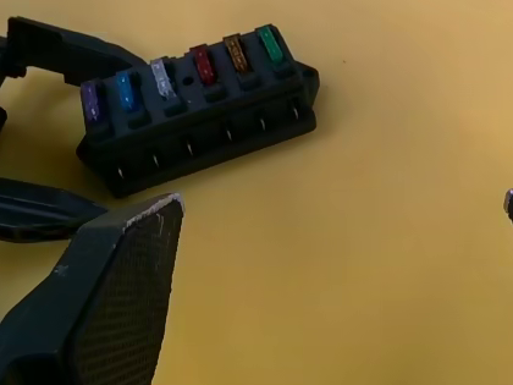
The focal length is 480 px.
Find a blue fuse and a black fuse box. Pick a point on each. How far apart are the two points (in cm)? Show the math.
Blue fuse: pixel (127, 98), depth ~ 19.9 cm
Black fuse box: pixel (169, 119), depth ~ 19.5 cm
Offset in the image plane ~ 2.0 cm
Depth offset = 19.9 - 19.5 = 0.4 cm
Total distance = sqrt(offset in the image plane**2 + depth offset**2) = sqrt(2.0**2 + 0.4**2) = 2.0 cm
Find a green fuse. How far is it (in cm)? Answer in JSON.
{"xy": [274, 51], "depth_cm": 20.4}
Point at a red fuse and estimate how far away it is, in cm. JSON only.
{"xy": [203, 65], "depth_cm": 20.4}
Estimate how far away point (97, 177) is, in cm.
21.9
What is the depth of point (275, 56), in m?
0.20
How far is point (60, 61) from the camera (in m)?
0.22
